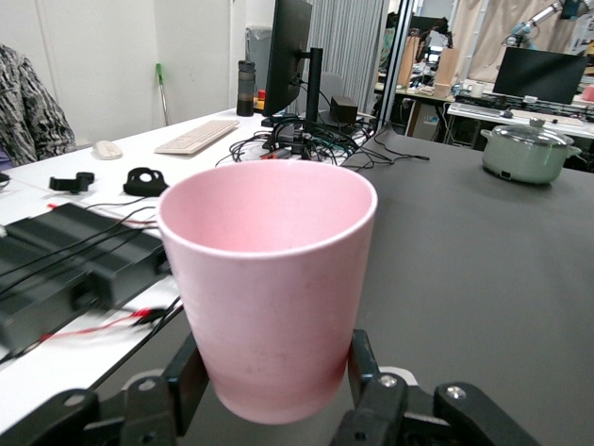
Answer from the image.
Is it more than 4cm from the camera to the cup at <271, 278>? Yes
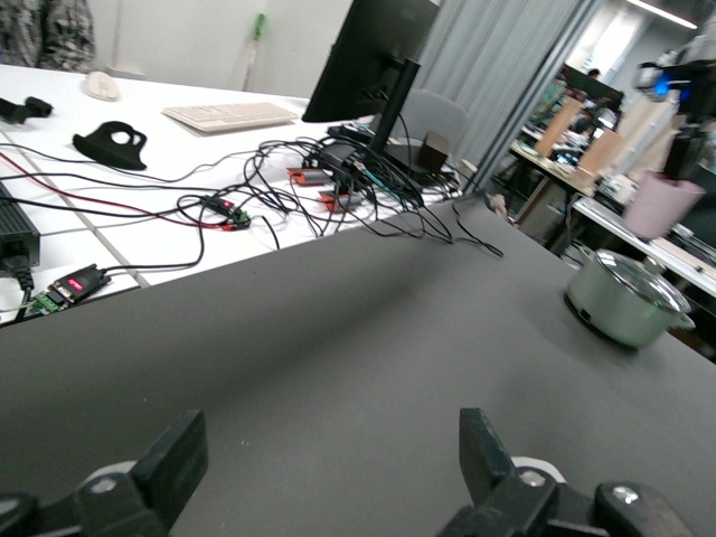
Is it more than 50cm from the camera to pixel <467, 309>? Yes
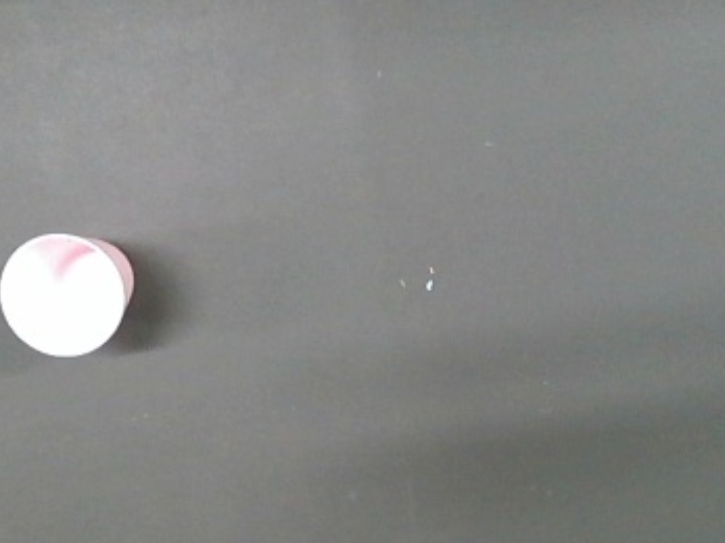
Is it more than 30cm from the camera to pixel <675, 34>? Yes
